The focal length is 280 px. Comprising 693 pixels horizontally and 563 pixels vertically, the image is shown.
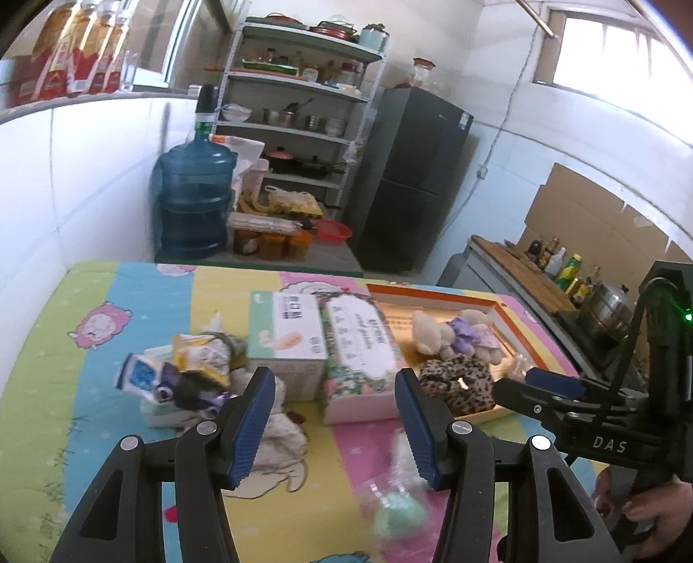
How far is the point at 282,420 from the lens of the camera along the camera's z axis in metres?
0.194

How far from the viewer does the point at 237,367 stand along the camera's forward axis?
0.227 m

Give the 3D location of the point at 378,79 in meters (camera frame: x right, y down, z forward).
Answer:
(0.229, -1.388, 1.527)

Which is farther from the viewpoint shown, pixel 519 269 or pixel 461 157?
pixel 461 157

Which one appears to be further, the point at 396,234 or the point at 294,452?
the point at 396,234

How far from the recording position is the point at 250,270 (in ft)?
1.346

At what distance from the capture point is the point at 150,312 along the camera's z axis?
278 millimetres

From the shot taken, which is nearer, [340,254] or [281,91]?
[340,254]

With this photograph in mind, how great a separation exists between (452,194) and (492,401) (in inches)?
86.57

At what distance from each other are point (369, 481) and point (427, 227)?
2.226 m

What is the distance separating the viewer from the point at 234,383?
204 millimetres

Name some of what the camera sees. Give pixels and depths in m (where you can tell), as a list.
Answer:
- pot [608,308]
- fridge [410,182]: 1.933 m
- water jug [193,195]

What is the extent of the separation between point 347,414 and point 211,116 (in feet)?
2.992

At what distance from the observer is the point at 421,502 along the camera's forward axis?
165mm

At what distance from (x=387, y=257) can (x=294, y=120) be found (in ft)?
4.318

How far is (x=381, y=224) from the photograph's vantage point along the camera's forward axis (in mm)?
2067

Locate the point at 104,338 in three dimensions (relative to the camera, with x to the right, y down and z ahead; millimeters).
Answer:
(-273, 59, 220)

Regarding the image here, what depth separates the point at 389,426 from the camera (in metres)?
0.251
